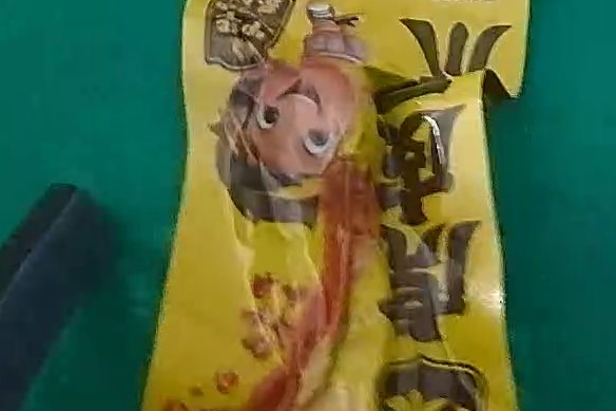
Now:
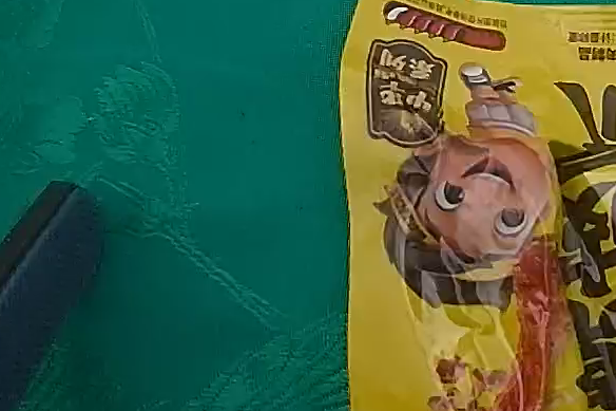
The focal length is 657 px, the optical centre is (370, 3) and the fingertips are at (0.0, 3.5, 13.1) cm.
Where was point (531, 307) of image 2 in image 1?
[336, 227]
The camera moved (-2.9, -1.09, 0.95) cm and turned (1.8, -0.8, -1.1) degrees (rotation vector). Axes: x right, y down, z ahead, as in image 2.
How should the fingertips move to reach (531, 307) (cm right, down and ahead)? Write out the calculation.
In image 1: (336, 227)
Lens distortion: too large to triangulate
Estimated depth ≈ 9.2 cm
Right of the camera ≈ 2.5 cm
Down from the camera ≈ 4.7 cm
From the fingertips = (right, down, depth) - fingertips = (2.5, 4.7, 9.2) - (0.0, 3.5, 13.1) = (2.5, 1.2, -3.9) cm
Between the fingers? maybe
